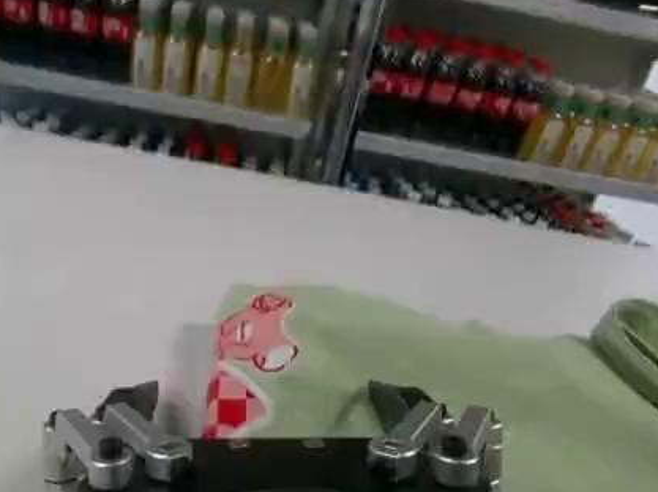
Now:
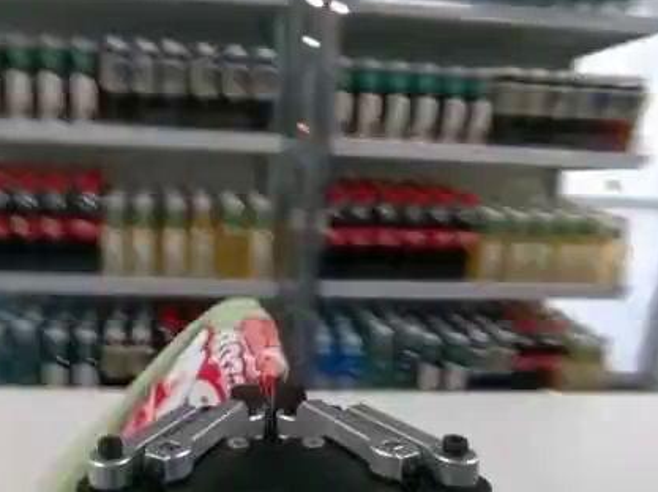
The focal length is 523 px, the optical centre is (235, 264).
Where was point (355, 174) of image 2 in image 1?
[418, 18]
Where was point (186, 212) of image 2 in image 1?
[227, 28]
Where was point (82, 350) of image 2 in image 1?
hidden
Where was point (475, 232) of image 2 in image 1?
[538, 104]
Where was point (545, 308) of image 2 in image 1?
[588, 206]
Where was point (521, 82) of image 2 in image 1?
out of view
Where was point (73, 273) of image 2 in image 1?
[99, 79]
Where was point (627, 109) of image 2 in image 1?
out of view
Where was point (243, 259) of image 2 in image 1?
[281, 93]
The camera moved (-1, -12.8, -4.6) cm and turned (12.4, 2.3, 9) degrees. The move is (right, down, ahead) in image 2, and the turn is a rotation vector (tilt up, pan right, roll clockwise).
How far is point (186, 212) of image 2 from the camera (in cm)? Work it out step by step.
Match in image 1: (227, 28)
Lens distortion: small
Corrected for the turn = (227, 28) rotated by (-12.4, -2.3, -9) degrees = (181, 158)
Parallax in y = 158 − 212 = -54 px
Pixels from centre = 158 − 264 = -106 px
Depth = (focal length × move down − pixels from centre × move ahead) ÷ parallax = (523 × (-12.8) − (-106) × (-4.6)) ÷ (-54) = (-6694.4 − 487.6) ÷ (-54) = -7182 ÷ (-54) = 133.0 cm
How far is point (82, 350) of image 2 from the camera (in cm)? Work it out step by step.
Match in image 1: hidden, so can't triangulate
Depth by eye ≈ 132.2 cm
